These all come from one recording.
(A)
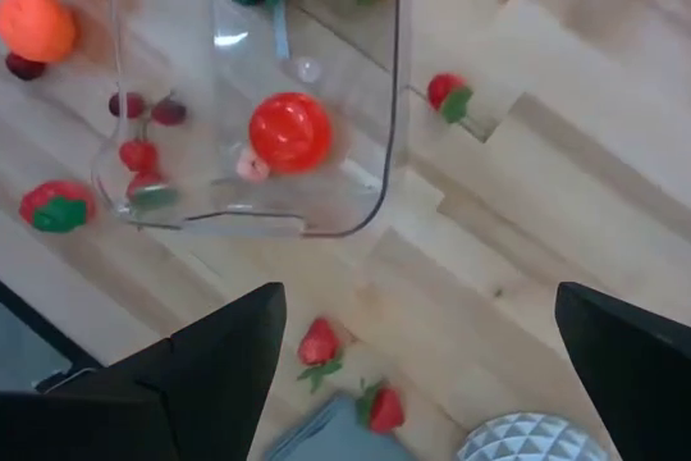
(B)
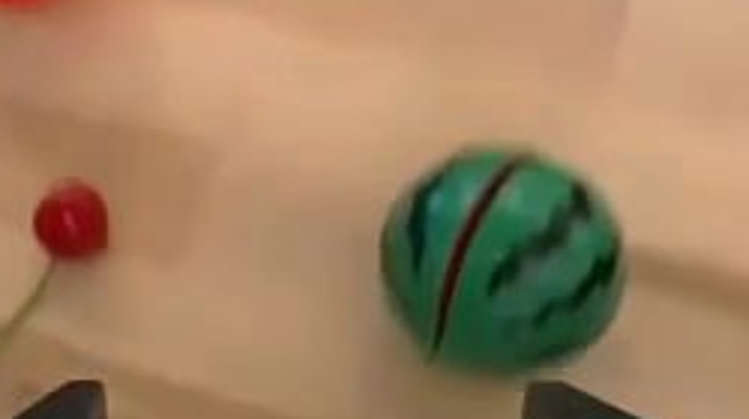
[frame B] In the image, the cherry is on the left.
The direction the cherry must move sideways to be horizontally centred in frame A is right.
